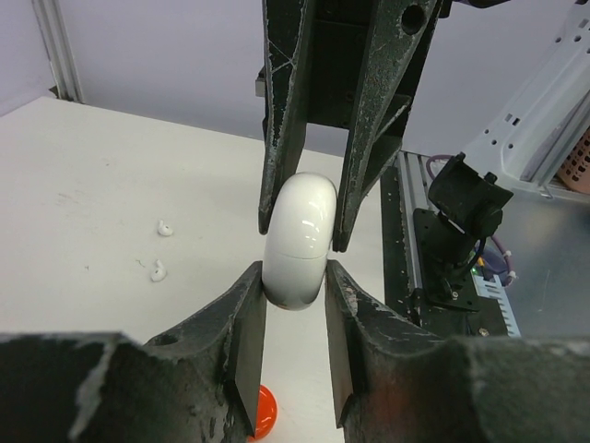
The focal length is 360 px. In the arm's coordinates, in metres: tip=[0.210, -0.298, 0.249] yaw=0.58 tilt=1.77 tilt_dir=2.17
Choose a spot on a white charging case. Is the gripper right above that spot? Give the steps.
White charging case: pixel (300, 220)
Spot straight below the gripper: (294, 267)
Offset right in the picture ≈ -0.003 m
Offset up in the picture ≈ -0.019 m (measured parallel to the ground, though from here the point appears above the landing spot)
Picture right, in the arm's axes = (cos(yaw), sin(yaw)) = (cos(0.58), sin(0.58)) = (0.836, 0.548)
Picture up, in the arm's axes = (-sin(yaw), cos(yaw)) = (-0.548, 0.836)
Move = offset right × picture right + offset up × picture up = -0.003 × (0.836, 0.548) + (-0.019) × (-0.548, 0.836) = (0.008, -0.018) m
Target = tip + move = (0.210, -0.298) + (0.008, -0.018) = (0.218, -0.316) m
Length of the move = √(0.008² + (-0.018)²) = 0.01970 m
Lined up (within 0.02 m)? 0.01970 < 0.02, so yes
